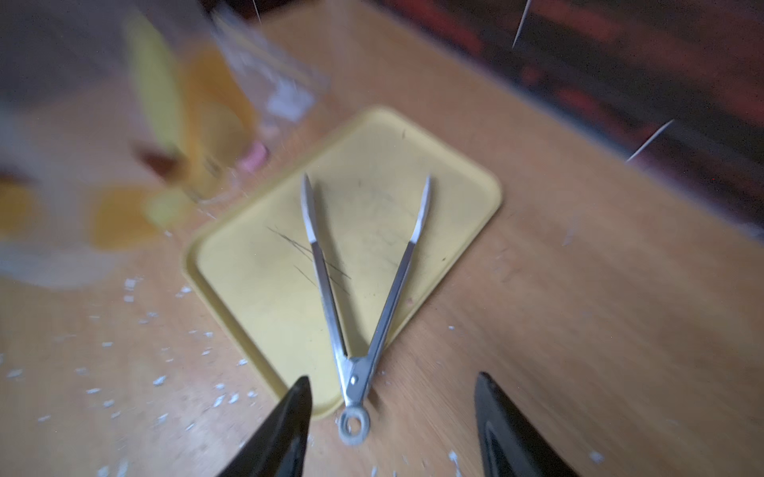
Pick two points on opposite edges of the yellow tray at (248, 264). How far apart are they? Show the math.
True size ≈ 31.8 cm
Edges: (243, 351), (424, 130)
Size in the image = √((424 − 243)² + (351 − 130)²) = 286 px
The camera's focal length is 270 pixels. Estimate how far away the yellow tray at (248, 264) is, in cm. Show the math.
Depth = focal length × true size ÷ size in the image = 270 × 31.8 ÷ 286 = 30.0 cm
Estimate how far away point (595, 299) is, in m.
0.26
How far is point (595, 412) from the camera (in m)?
0.22
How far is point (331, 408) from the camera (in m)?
0.21
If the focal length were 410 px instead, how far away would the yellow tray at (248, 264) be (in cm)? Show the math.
Depth = focal length × true size ÷ size in the image = 410 × 31.8 ÷ 286 = 45.6 cm
